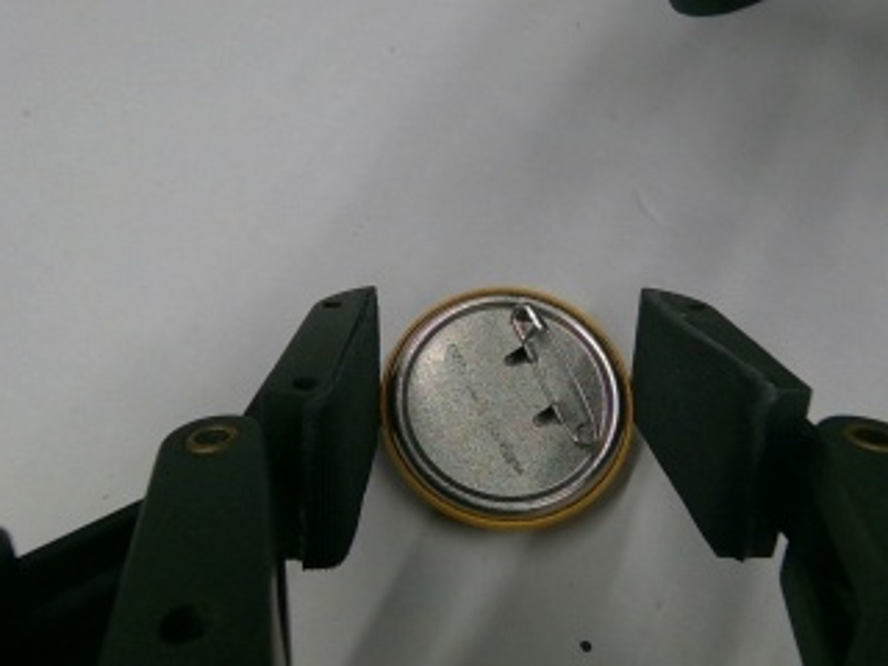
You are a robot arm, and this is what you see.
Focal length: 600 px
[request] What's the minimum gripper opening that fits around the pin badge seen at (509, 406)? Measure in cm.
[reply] Just about 3.9 cm.
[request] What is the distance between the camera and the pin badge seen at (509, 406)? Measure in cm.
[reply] It's 10.5 cm away.
